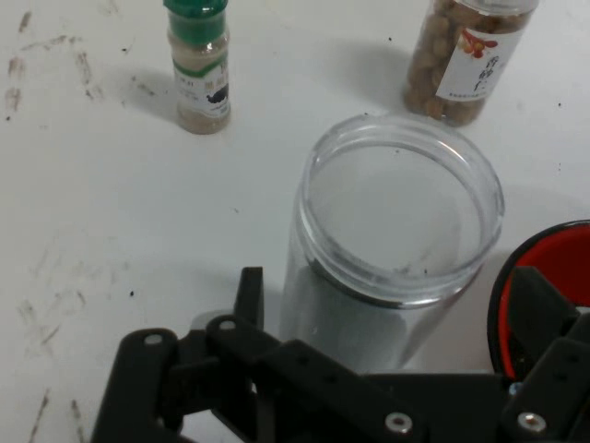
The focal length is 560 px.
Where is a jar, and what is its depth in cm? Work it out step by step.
Position in the image: (404, 197)
Opposite edges: (294, 201), (473, 281)
Span in pixels = √((473 - 294)² + (281 - 201)²) = 196 px
Physical span ≈ 6.2 cm
Distance from the camera = focal length × physical span / span in pixels = 560 × 6.2 / 196 = 17.7 cm
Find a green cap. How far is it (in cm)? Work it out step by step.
Position in the image: (196, 26)
Opposite edges: (170, 22), (224, 22)
Span in pixels = 224 - 170 = 54 px
Physical span ≈ 3.1 cm
Distance from the camera = focal length × physical span / span in pixels = 560 × 3.1 / 54 = 32.1 cm
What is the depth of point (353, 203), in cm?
17.0
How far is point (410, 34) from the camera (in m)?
0.47
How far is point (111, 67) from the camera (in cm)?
41.9
